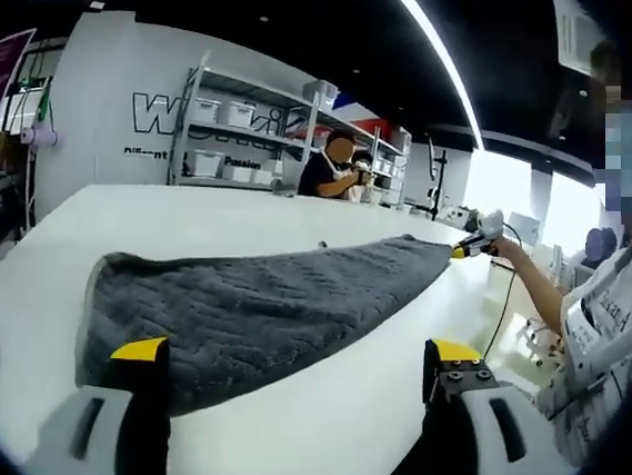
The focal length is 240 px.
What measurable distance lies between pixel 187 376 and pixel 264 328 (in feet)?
0.249

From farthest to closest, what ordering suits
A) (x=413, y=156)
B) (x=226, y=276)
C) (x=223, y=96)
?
(x=413, y=156) > (x=223, y=96) > (x=226, y=276)

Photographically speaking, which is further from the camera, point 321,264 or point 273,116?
point 273,116

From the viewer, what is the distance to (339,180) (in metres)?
1.597

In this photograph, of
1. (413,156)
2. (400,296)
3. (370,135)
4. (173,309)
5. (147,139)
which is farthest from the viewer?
(413,156)

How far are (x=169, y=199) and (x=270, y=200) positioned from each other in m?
0.431

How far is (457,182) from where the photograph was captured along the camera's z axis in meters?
5.052

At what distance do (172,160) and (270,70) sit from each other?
183.6 centimetres

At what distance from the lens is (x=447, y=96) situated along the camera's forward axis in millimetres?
3141

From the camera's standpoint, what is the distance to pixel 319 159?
165.8 centimetres

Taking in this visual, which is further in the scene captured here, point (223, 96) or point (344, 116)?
point (344, 116)

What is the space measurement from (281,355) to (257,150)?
125.51 inches

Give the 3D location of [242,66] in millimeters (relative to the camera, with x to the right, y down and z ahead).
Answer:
(-923, -2229, 2342)

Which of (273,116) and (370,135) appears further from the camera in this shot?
(370,135)

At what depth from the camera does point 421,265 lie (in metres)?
0.412

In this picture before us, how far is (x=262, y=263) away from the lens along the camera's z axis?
0.957ft

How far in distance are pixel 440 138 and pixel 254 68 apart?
4.827 m

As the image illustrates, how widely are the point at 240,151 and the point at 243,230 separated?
2714 mm

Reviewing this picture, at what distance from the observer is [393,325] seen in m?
0.232

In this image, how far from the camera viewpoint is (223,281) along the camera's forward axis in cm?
21.9

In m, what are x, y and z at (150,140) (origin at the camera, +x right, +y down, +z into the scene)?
(-1.794, -1.059, 1.927)

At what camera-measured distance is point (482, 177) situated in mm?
4589

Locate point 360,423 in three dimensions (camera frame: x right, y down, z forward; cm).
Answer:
(2.9, 11.5, 11.0)
